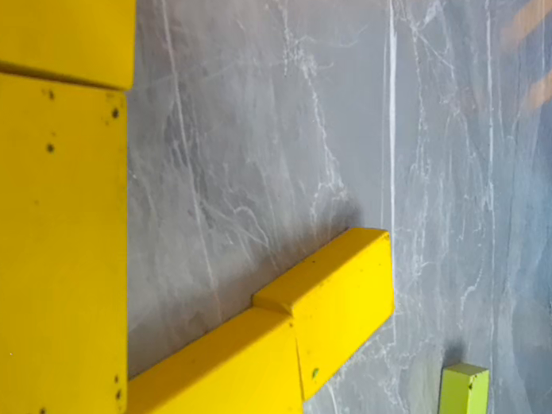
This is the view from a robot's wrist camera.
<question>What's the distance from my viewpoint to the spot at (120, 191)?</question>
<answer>3.9in</answer>
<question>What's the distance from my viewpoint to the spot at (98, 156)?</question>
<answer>3.7in</answer>
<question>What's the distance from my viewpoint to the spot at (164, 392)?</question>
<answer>4.6in</answer>
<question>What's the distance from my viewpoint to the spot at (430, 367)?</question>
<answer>10.5in</answer>
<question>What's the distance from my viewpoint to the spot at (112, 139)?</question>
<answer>3.8in</answer>
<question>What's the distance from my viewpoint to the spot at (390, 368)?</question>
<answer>9.1in</answer>
